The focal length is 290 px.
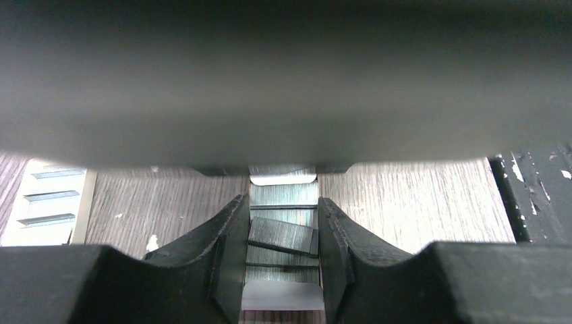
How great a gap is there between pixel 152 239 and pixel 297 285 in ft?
0.261

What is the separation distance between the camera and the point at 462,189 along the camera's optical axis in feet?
0.553

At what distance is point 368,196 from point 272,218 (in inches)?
2.29

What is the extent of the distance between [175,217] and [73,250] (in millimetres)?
131

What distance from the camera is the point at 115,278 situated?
0.122 ft

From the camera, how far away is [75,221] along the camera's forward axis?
14.3 cm

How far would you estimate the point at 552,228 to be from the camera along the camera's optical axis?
0.515 feet

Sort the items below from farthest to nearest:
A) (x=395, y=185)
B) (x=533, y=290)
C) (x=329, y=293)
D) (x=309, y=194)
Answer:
(x=395, y=185), (x=309, y=194), (x=329, y=293), (x=533, y=290)

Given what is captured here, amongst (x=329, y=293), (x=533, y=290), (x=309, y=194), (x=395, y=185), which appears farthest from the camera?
(x=395, y=185)

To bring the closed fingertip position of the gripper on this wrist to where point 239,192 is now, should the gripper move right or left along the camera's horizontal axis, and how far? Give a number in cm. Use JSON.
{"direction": "left", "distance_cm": 2.4}

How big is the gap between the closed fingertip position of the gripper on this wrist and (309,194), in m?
0.015

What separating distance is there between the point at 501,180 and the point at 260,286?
15.3 centimetres

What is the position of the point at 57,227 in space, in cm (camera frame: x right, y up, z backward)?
(-11.2, -3.1, -14.1)

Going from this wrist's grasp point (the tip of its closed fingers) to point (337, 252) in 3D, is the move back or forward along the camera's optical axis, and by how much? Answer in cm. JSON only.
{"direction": "back", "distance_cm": 7.1}

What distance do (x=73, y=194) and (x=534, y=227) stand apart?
0.247m

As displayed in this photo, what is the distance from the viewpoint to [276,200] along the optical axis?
0.146 metres

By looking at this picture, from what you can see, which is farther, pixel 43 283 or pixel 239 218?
pixel 239 218

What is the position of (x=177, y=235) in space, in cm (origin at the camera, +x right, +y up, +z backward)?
(-5.7, -3.8, -15.3)

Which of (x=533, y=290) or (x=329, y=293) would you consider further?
(x=329, y=293)

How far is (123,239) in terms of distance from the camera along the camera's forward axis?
0.151 metres

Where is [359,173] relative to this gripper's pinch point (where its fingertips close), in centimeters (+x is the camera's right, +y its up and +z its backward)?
(4.6, 1.2, -2.3)

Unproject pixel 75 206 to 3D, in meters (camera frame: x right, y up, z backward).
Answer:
(-0.108, -0.022, -0.148)

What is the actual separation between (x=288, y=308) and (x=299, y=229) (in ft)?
0.112

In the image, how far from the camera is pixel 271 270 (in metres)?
0.134

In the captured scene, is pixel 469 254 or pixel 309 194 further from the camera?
pixel 309 194

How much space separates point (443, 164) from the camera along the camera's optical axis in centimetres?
17.7

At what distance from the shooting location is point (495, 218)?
0.525ft
